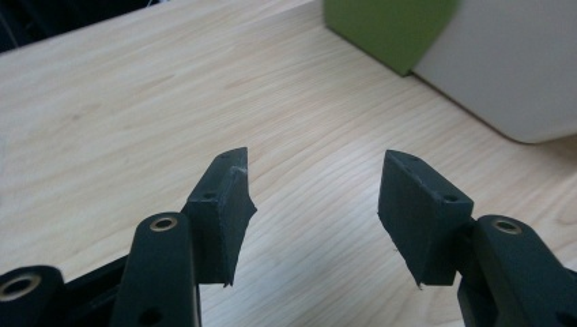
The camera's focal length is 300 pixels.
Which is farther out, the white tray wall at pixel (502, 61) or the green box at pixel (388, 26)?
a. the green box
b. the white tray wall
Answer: a. the green box
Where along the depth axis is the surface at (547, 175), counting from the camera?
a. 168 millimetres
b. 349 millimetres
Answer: a. 168 millimetres
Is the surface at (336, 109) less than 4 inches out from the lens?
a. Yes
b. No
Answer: b. No
